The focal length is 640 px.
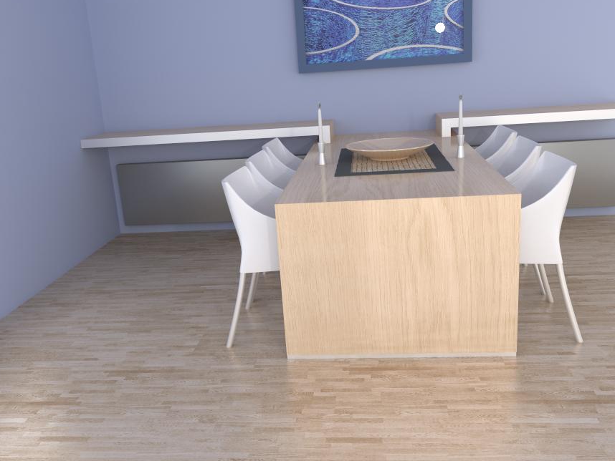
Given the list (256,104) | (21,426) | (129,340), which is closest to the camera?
(21,426)

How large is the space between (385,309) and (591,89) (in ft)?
9.48

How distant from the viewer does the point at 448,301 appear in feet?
8.90

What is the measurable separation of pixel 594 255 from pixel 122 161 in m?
3.55

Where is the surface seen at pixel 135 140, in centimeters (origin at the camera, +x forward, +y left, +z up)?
(459, 125, 65)

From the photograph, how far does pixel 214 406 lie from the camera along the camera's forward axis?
250 cm

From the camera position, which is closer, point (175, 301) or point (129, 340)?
point (129, 340)

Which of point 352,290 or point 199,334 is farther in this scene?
point 199,334

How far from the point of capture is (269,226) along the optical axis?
2868 mm

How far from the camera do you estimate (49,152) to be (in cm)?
419

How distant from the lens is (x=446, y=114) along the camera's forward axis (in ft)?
15.1

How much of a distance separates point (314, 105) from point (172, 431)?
309 cm

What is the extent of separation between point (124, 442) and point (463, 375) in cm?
136

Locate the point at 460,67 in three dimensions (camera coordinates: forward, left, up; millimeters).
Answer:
(4689, -1118, 1191)

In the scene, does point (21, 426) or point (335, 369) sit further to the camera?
point (335, 369)

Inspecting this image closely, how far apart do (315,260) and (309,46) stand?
8.06 ft

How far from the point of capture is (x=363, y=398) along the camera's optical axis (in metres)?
2.49

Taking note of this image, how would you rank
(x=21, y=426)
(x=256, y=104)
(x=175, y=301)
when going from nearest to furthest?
1. (x=21, y=426)
2. (x=175, y=301)
3. (x=256, y=104)

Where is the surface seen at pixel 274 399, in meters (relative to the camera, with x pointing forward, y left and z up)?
(2.53, 0.13, -0.67)

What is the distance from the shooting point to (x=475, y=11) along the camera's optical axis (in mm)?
4575

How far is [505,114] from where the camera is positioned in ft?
14.3

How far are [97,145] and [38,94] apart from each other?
0.64 meters

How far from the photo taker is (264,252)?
114 inches
